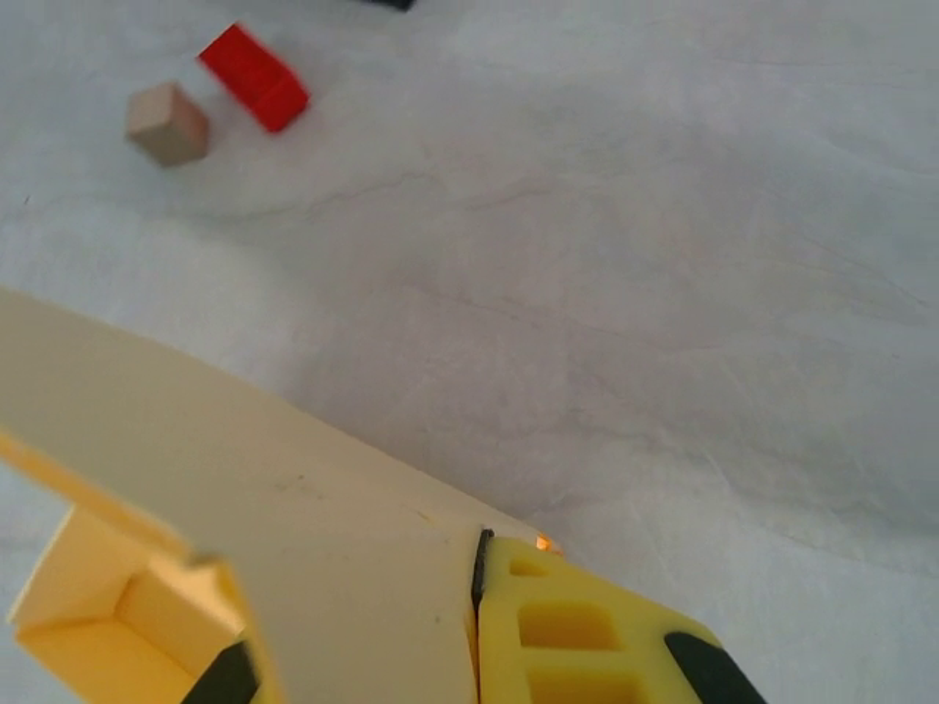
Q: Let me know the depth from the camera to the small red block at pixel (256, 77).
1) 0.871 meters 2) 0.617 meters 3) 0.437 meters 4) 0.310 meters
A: 4
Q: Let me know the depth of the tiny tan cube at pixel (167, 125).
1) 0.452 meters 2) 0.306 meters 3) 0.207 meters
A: 2
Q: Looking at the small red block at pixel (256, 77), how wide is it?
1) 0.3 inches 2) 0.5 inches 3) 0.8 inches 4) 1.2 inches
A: 4
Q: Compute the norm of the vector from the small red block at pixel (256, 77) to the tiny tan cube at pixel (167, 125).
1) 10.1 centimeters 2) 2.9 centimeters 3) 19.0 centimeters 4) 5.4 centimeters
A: 4
